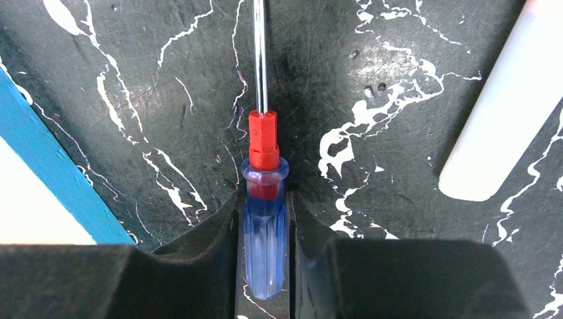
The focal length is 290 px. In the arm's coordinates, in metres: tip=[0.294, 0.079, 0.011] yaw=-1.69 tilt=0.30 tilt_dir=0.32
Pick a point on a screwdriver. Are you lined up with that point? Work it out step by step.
Screwdriver: at (264, 166)
Where the gripper would land: (266, 196)
Offset right in the image ≈ 0.002 m
Offset up in the image ≈ 0.028 m
Image right, in the arm's axes = (cos(yaw), sin(yaw)) = (cos(-1.69), sin(-1.69)) = (-0.119, -0.993)
Image up, in the arm's axes = (-sin(yaw), cos(yaw)) = (0.993, -0.119)
Move = offset right × image right + offset up × image up = 0.002 × (-0.119, -0.993) + 0.028 × (0.993, -0.119) = (0.028, -0.005) m
Goal = tip + move = (0.294, 0.079) + (0.028, -0.005) = (0.322, 0.074) m
Distance to move = √(0.028² + (-0.005)²) = 0.028 m
Lined up (within 0.02 m)? 0.028 ≥ 0.02, so no
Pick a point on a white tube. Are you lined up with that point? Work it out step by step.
White tube: at (520, 96)
Where the gripper would land: (266, 196)
Offset right in the image ≈ 0.090 m
Offset up in the image ≈ 0.063 m
Image right, in the arm's axes = (cos(yaw), sin(yaw)) = (cos(-1.69), sin(-1.69)) = (-0.119, -0.993)
Image up, in the arm's axes = (-sin(yaw), cos(yaw)) = (0.993, -0.119)
Move = offset right × image right + offset up × image up = 0.090 × (-0.119, -0.993) + 0.063 × (0.993, -0.119) = (0.052, -0.097) m
Goal = tip + move = (0.294, 0.079) + (0.052, -0.097) = (0.346, -0.018) m
Distance to move = √(0.052² + (-0.097)²) = 0.110 m
Lined up (within 0.02 m)? 0.110 ≥ 0.02, so no
